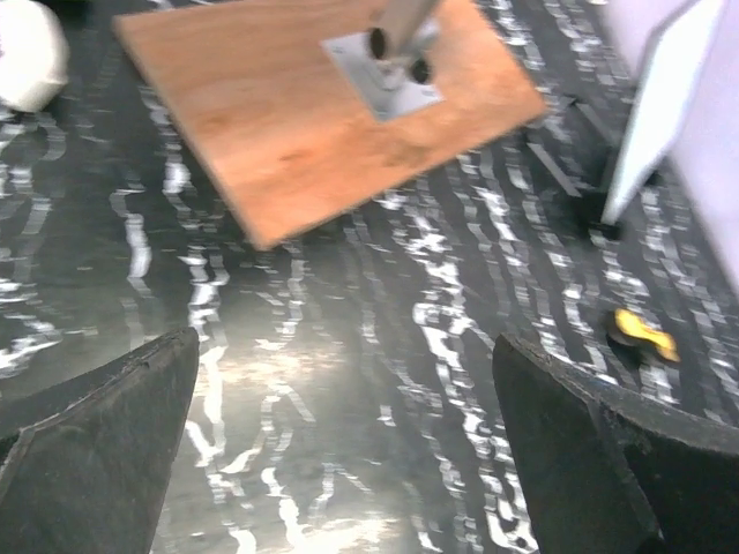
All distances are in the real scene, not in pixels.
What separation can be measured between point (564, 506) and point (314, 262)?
322mm

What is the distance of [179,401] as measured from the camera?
132mm

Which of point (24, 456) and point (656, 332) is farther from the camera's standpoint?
point (656, 332)

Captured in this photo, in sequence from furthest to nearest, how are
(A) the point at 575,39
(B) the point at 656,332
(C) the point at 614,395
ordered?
1. (A) the point at 575,39
2. (B) the point at 656,332
3. (C) the point at 614,395

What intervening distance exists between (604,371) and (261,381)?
0.362m

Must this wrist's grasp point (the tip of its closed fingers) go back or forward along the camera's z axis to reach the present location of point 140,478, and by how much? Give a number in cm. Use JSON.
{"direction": "back", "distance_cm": 4.2}

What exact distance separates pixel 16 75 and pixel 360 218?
0.886 feet

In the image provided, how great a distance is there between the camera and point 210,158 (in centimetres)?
38.2

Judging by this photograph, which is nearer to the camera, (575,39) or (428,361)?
(428,361)

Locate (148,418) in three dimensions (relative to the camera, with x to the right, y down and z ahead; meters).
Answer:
(-0.051, 0.032, 0.111)

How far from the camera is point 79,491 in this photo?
83mm

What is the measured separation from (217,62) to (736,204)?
2.429 feet

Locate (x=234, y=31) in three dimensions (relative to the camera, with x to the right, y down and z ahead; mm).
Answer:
(-120, -219, 440)

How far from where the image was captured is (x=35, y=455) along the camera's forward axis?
7.2cm

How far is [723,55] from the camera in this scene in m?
0.739

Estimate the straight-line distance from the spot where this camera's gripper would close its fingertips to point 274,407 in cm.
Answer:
22.1

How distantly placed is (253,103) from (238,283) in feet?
0.525

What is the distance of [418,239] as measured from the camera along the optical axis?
46.7cm

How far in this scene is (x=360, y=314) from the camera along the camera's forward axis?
409mm

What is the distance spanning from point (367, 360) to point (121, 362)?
296 millimetres

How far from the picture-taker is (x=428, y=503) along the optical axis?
0.377m

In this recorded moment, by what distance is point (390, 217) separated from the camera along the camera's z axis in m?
0.461

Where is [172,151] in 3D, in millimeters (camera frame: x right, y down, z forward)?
(-154, -98, 383)

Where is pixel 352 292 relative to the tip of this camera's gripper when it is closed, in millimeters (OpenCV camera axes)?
(-6, -6, 264)

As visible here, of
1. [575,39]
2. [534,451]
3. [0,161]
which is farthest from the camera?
[575,39]

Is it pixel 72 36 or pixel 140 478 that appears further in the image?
pixel 72 36

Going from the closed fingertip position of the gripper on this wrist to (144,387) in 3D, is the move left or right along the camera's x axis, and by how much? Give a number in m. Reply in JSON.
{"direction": "left", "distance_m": 0.042}
